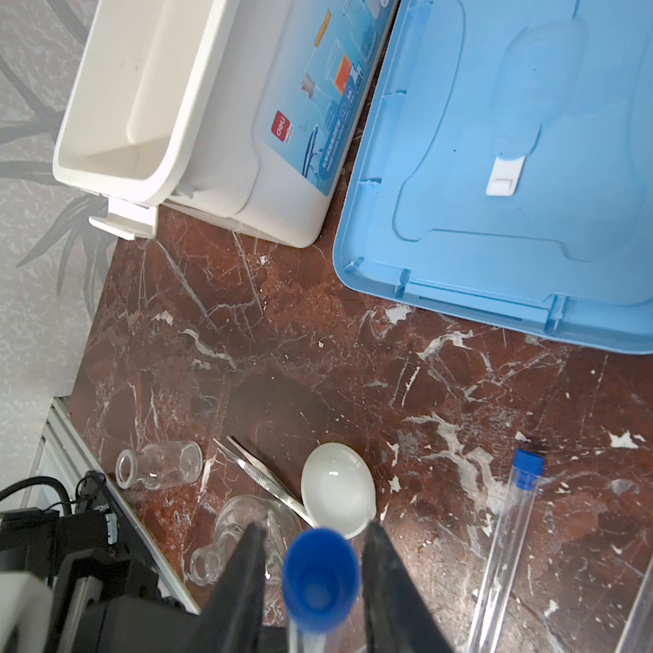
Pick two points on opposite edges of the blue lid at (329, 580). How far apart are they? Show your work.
True size ≈ 1.6 cm
Opposite edges: (282, 580), (359, 580)
Size in pixels = 359 − 282 = 77 px
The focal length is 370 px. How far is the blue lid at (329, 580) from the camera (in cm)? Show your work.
Distance = focal length × true size ÷ size in pixels = 370 × 1.6 ÷ 77 = 7.7 cm
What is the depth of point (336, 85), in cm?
30.7
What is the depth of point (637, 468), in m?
0.20
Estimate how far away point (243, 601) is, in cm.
6.8
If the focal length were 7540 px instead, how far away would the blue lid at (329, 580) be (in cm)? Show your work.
Distance = focal length × true size ÷ size in pixels = 7540 × 1.6 ÷ 77 = 156.7 cm
